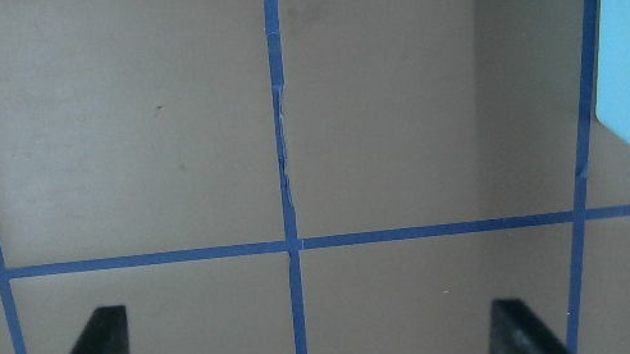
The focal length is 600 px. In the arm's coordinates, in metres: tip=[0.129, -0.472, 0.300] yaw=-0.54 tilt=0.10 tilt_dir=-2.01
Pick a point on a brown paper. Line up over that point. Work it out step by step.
Brown paper: at (272, 114)
Spot straight below the gripper: (273, 91)
Gap right in the picture ≈ -0.001 m
Gap up in the picture ≈ -0.018 m
Picture right, in the arm's axes = (cos(yaw), sin(yaw)) = (cos(-0.54), sin(-0.54)) = (0.858, -0.514)
Picture up, in the arm's axes = (-sin(yaw), cos(yaw)) = (0.514, 0.858)
Move = gap right × picture right + gap up × picture up = -0.001 × (0.858, -0.514) + (-0.018) × (0.514, 0.858) = (-0.010, -0.015) m
Target = tip + move = (0.129, -0.472) + (-0.010, -0.015) = (0.119, -0.487) m
Distance to move = √((-0.010)² + (-0.015)²) = 0.018 m
Lined up already (within 0.02 m)? 0.018 < 0.02, so yes
